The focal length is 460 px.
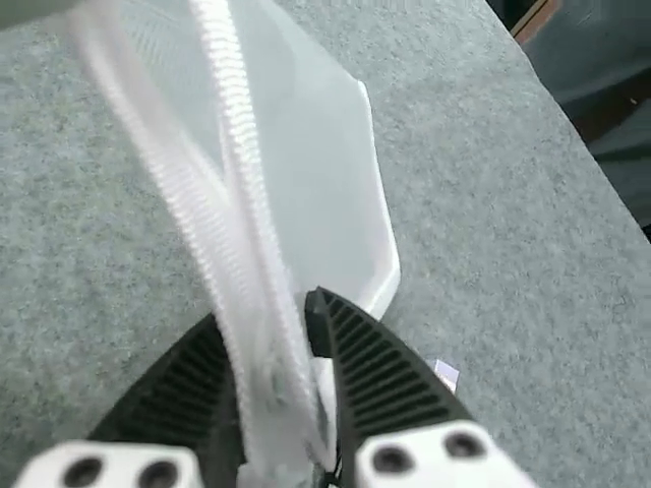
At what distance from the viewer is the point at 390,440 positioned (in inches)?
3.01

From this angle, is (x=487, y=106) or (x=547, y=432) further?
(x=487, y=106)

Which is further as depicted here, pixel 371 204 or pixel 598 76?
pixel 598 76

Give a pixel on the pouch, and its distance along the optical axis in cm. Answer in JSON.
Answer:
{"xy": [306, 153], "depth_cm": 28.1}

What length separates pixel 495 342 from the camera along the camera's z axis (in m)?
0.290

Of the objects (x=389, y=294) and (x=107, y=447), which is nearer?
(x=107, y=447)

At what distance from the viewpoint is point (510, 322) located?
300 millimetres

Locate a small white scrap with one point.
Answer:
[447, 375]

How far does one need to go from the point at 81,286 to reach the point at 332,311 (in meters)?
0.153

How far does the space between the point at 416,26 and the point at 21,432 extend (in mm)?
387

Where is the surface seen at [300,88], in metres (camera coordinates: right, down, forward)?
(-0.013, -0.098, 0.303)

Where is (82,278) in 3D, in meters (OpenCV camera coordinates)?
(-0.113, 0.019, 0.222)

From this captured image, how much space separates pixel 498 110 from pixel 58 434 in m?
0.373

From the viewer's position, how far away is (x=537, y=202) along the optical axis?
35.6 centimetres

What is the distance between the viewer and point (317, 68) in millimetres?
323

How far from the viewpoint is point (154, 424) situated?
83 mm

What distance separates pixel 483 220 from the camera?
0.329 m

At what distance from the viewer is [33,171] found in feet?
0.767
